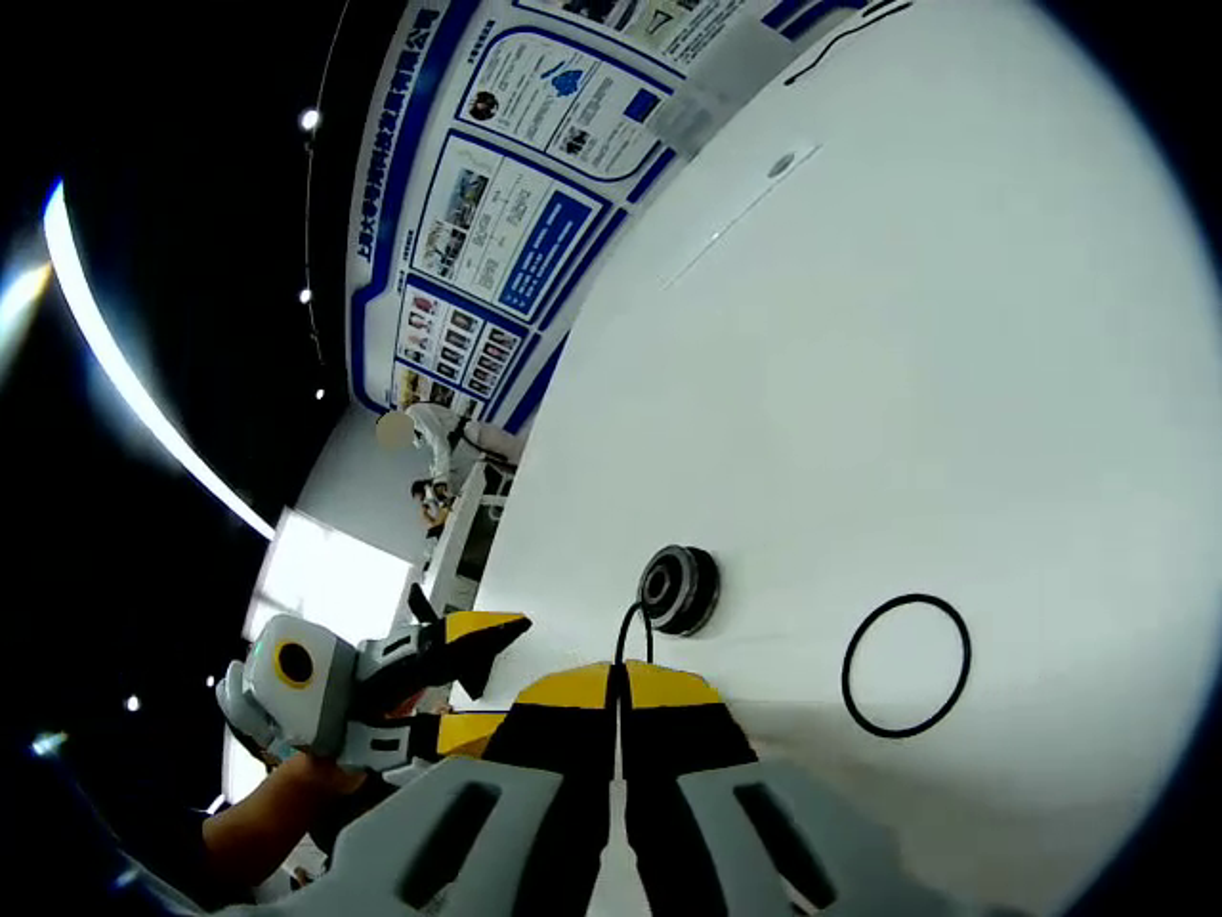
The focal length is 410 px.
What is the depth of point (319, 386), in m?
3.090
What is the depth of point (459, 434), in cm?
218.2
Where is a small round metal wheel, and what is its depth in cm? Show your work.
Location: (680, 581)
Endpoints: (659, 629), (699, 549)
Apparent span = sqrt((699 - 659)^2 + (629 - 549)^2) = 89 px
True span ≈ 4.1 cm
Distance from the camera = focal length * true span / apparent span = 410 * 4.1 / 89 = 18.9 cm
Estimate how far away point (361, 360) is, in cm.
325.4
